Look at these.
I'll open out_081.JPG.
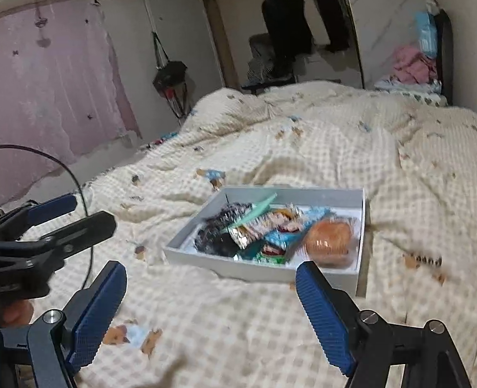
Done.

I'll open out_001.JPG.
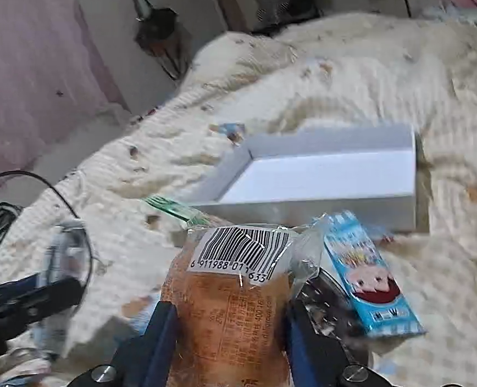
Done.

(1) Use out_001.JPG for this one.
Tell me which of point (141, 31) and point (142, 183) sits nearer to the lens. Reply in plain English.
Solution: I'd say point (142, 183).
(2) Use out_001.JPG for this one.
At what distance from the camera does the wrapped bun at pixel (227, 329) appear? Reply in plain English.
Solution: Looks like 100 millimeters.
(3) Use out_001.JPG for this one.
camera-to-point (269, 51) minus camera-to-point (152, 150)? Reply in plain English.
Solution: 384 millimeters more distance.
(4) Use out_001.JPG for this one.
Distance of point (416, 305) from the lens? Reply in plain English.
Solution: The depth is 190 millimeters.
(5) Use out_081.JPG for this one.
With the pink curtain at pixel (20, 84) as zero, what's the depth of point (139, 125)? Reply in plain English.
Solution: 858 millimeters behind.
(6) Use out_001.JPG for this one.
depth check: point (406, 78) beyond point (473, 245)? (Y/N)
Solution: Y.
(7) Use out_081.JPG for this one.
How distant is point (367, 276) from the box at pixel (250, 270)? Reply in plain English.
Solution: approx 139 millimeters
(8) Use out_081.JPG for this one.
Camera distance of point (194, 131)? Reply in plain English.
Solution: The depth is 936 millimeters.
